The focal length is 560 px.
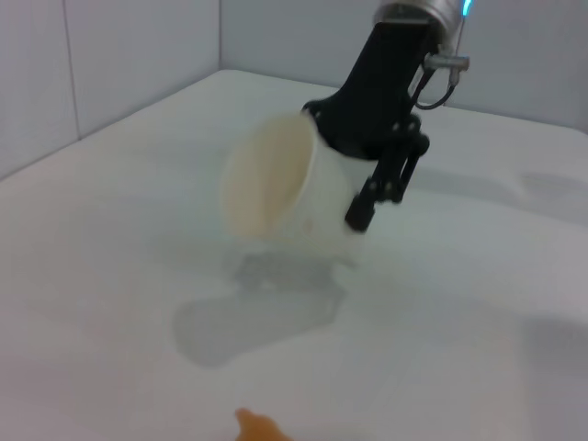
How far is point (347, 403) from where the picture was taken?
350 mm

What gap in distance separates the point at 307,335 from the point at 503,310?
0.163 meters

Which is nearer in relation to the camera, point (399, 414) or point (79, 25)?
point (399, 414)

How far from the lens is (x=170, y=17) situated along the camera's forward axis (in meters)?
0.795

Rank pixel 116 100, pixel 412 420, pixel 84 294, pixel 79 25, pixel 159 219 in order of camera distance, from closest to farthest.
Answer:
pixel 412 420 → pixel 84 294 → pixel 159 219 → pixel 79 25 → pixel 116 100

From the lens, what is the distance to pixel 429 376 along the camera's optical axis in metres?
0.376

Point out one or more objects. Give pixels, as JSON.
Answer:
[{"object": "cup", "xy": [277, 179]}]

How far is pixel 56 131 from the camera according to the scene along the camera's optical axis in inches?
24.55

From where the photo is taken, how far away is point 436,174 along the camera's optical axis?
66.9 cm

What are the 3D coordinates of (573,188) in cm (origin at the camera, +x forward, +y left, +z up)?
(66.1, -33.4, 4.0)

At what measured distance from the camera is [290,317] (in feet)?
1.367

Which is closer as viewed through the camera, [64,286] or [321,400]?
[321,400]

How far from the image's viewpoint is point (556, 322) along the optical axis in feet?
1.443

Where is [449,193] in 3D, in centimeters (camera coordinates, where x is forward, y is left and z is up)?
(62.3, -18.0, 3.3)

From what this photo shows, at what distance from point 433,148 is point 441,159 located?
0.037 m

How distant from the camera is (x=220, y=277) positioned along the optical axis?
453 millimetres

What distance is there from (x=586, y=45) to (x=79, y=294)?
759mm

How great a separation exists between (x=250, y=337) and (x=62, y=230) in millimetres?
211
